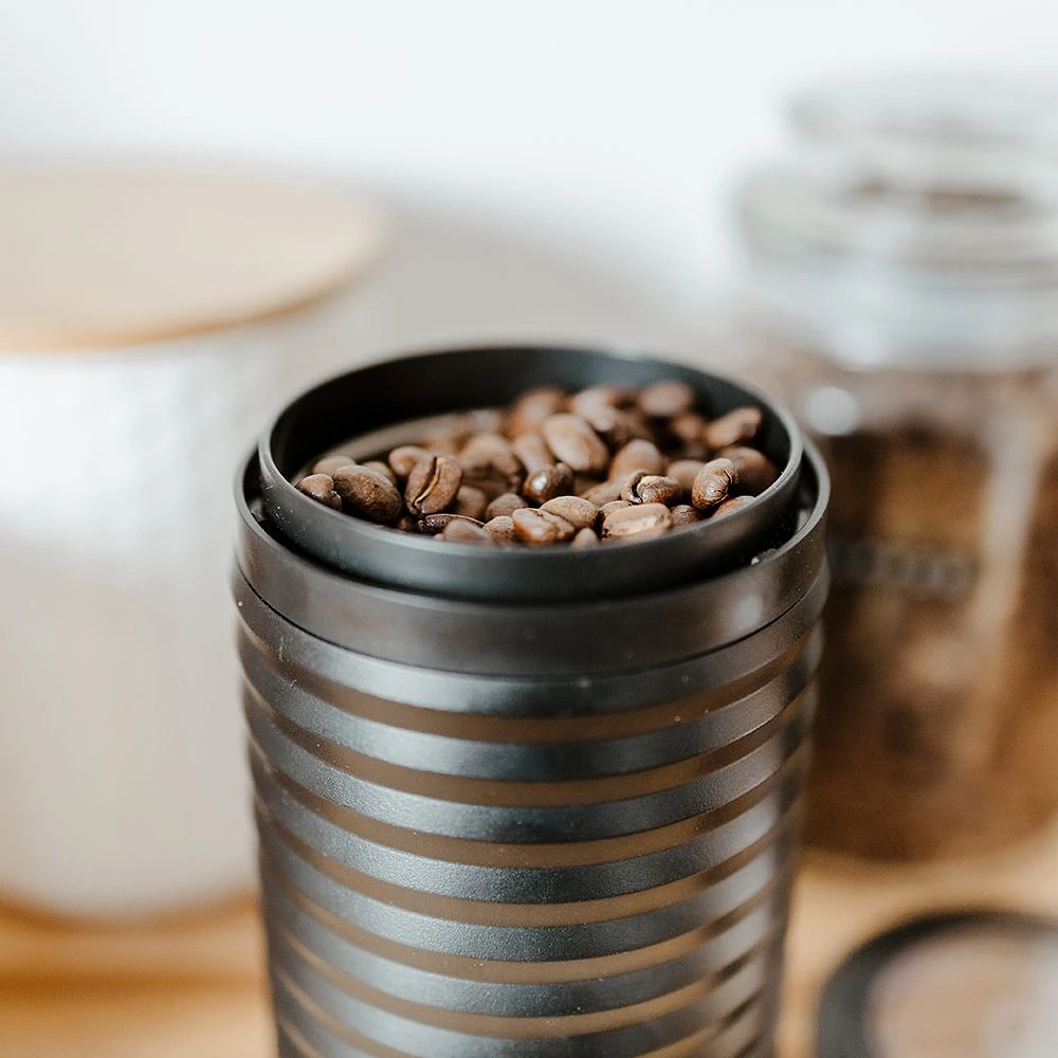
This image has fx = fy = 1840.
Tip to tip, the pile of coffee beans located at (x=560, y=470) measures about 0.062 meters.
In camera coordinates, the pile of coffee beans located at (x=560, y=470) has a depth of 0.247 meters.
